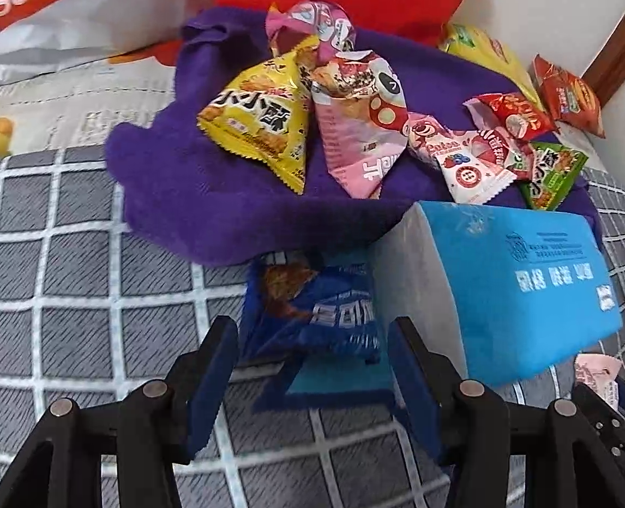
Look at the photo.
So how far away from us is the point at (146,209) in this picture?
Its depth is about 13.6 cm.
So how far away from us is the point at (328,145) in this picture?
Its depth is about 18.2 cm.
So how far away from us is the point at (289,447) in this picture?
Its depth is about 12.9 cm.
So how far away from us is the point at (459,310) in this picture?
Its depth is about 11.6 cm.
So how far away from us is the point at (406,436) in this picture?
Its depth is about 14.3 cm.
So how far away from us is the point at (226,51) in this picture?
Its depth is about 19.4 cm.
